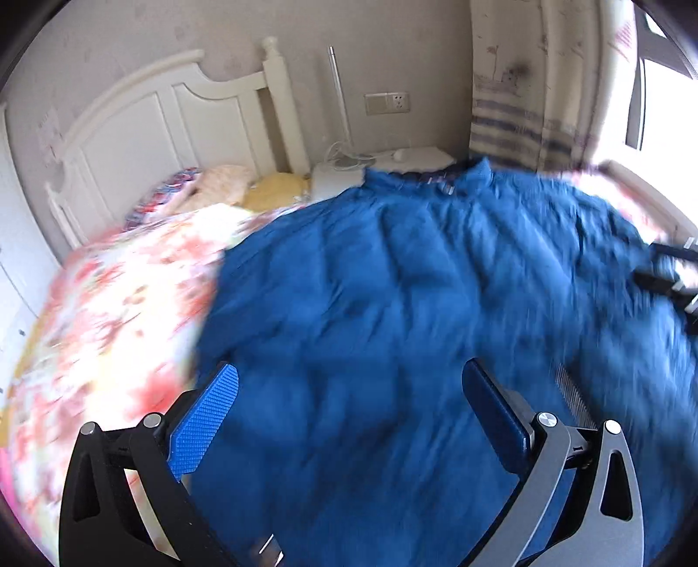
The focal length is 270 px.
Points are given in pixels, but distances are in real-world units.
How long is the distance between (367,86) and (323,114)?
0.202 meters

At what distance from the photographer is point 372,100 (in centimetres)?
82.6

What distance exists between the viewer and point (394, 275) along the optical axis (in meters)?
0.178

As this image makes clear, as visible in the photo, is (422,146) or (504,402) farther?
(422,146)

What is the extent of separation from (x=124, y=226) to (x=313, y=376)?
951mm

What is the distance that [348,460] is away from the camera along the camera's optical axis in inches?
4.65

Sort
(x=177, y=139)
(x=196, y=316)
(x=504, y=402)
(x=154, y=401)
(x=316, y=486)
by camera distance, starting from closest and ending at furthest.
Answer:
(x=504, y=402), (x=316, y=486), (x=154, y=401), (x=196, y=316), (x=177, y=139)

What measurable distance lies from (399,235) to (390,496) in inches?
7.11

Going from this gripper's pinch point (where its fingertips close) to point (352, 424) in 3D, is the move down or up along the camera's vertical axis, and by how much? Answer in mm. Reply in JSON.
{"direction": "down", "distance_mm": 36}

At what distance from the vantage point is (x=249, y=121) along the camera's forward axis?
2.636ft

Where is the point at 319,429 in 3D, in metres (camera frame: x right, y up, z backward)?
(-0.017, -0.075, -0.128)

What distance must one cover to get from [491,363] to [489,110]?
0.843 m

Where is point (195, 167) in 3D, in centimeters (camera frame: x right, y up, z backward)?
(-56.8, 44.1, -79.6)

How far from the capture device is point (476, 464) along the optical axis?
10.5cm

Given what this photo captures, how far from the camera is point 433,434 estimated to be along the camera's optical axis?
11.9 cm

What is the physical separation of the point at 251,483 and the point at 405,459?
0.289 feet

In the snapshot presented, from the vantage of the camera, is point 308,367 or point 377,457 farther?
point 308,367

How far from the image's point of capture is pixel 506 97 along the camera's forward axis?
1.836 ft

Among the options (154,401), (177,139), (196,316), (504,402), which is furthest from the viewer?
(177,139)

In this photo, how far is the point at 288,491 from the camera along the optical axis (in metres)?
0.112

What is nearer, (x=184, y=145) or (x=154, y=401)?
(x=154, y=401)

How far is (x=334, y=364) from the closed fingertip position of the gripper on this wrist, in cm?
1.4

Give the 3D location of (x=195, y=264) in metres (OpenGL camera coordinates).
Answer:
(-0.199, 0.030, -0.305)

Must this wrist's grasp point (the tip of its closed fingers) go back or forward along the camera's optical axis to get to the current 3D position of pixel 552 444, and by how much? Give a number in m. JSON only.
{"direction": "back", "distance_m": 0.081}

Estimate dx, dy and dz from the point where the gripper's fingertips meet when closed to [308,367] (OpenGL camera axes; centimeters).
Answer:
(-2.3, -0.9, -1.2)

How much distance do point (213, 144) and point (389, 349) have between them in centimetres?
105.7

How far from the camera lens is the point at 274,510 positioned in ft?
0.343
